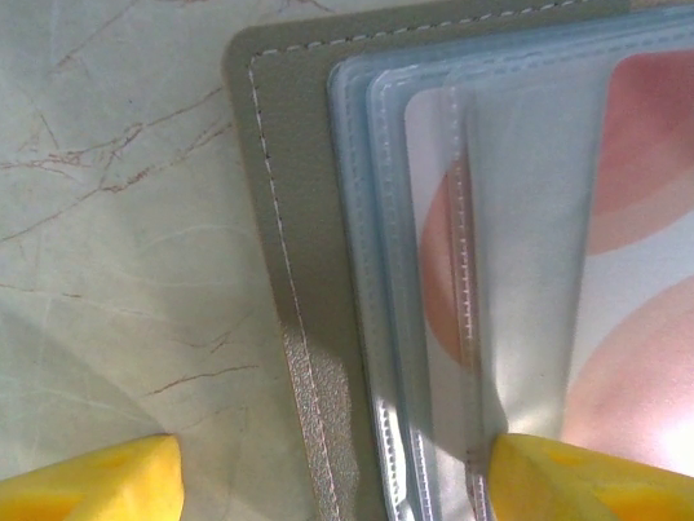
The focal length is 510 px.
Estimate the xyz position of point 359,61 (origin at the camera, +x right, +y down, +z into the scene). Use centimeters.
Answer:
(0.2, -2.8, 7.1)

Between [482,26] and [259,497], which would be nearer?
[482,26]

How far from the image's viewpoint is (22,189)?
7.1 centimetres

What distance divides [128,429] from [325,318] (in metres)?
0.040

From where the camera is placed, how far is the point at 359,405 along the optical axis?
9.0 cm

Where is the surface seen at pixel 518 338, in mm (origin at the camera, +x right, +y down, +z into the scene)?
(29, 13, 85)

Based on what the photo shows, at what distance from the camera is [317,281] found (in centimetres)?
8.1

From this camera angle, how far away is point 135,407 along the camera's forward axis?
0.281ft

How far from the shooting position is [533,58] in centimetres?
7.1

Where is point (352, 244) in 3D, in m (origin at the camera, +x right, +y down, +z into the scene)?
(0.001, -0.002, 0.078)

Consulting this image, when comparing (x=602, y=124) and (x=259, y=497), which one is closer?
(x=602, y=124)

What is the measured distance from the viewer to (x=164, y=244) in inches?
3.05

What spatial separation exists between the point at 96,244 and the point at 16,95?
2.3cm

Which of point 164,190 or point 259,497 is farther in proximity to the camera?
point 259,497

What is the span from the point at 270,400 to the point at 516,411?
43mm

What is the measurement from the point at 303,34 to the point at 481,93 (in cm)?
2.6

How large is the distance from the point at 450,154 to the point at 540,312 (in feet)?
0.102

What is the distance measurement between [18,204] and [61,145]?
0.011 metres

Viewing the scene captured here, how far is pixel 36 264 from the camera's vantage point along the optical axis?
7.5cm

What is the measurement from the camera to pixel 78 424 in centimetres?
8.5

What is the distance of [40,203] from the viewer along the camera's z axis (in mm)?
72
